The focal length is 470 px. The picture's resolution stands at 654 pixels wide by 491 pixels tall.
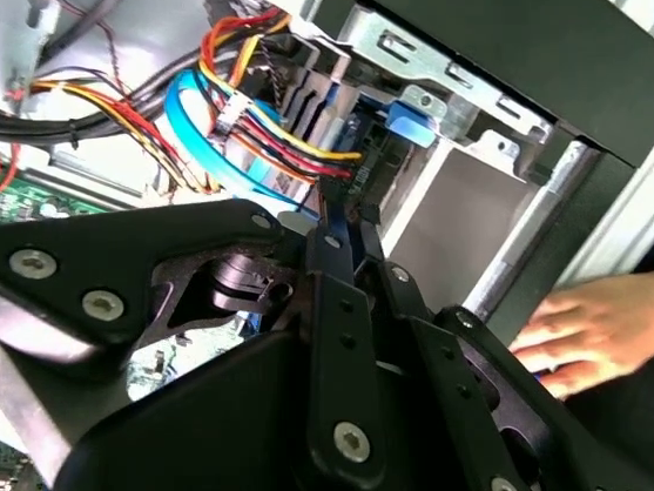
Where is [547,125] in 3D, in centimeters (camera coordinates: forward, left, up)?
(16.1, -7.6, 4.1)

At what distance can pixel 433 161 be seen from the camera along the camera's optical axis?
0.567 ft

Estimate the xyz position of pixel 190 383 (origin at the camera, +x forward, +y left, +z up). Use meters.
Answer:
(0.070, 0.021, -0.021)

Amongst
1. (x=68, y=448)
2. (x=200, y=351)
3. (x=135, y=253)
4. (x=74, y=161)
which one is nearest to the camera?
(x=68, y=448)

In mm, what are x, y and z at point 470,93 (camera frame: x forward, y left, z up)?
(150, -46, 49)

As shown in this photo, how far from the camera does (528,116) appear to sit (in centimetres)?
15.8

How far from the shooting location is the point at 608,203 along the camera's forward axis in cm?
17.5

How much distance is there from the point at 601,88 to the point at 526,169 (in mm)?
34

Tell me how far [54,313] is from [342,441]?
0.145 ft

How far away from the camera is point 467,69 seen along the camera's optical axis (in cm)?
14.6

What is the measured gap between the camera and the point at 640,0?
0.33 m

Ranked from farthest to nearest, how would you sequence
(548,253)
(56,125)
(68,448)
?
1. (56,125)
2. (548,253)
3. (68,448)

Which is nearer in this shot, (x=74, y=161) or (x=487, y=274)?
(x=487, y=274)

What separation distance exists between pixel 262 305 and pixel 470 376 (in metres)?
0.05

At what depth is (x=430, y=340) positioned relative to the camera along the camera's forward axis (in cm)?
9.6

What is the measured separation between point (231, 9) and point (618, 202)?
356 mm

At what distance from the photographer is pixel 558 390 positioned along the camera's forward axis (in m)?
0.41

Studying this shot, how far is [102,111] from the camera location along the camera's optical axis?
0.21 m

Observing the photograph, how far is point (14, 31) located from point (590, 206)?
251mm

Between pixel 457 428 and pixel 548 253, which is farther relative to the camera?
pixel 548 253

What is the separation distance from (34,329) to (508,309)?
0.17 meters

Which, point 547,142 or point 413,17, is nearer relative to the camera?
point 413,17

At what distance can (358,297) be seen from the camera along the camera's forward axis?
0.10 metres
